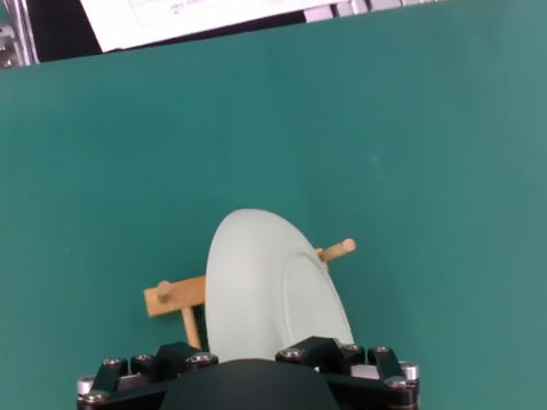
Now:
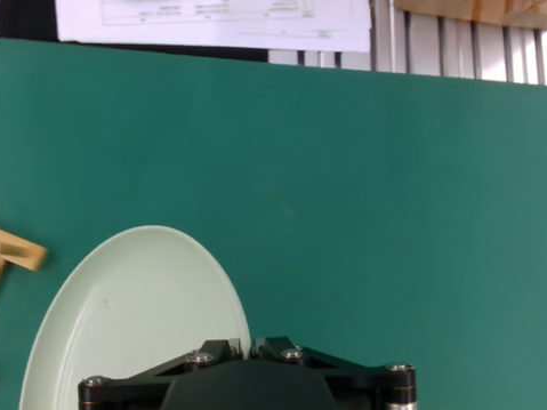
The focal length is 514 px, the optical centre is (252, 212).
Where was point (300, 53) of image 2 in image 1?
[333, 6]
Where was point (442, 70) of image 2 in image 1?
out of view
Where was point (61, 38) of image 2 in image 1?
[103, 49]
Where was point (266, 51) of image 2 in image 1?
[302, 12]
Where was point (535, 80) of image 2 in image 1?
out of view
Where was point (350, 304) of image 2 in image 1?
[461, 229]
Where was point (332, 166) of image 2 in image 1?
[399, 103]
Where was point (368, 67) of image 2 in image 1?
[398, 4]
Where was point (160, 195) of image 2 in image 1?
[249, 175]
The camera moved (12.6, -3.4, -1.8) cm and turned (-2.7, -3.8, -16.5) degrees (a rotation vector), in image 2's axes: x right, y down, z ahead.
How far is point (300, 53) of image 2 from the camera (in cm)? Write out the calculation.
Match in image 1: (333, 6)
Lens distortion: small
Corrected for the turn = (333, 6) rotated by (2.7, 3.8, 16.5) degrees = (431, 12)
Parallax in x = 431 − 300 = 131 px
Pixels from centre = 431 − 252 = 179 px
Depth = (focal length × move right − pixels from centre × move ahead) / parallax = (514 × 12.6 − 179 × (-1.8)) / 131 = (6476.4 − (-322.2)) / 131 = 6798.6 / 131 = 51.9 cm
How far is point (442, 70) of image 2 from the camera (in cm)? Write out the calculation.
Match in image 1: out of view, so can't triangulate
Estimated depth ≈ 55.4 cm
